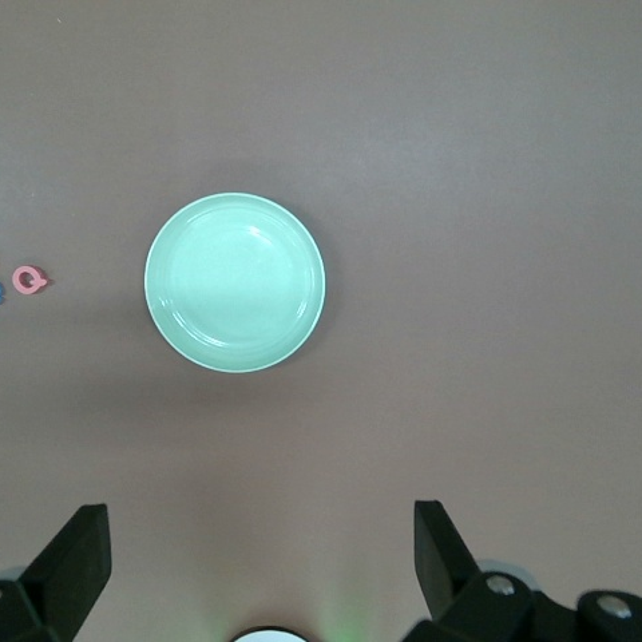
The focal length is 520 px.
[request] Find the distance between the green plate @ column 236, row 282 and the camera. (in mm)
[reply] 590 mm
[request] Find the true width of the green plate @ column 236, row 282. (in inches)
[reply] 7.8 in
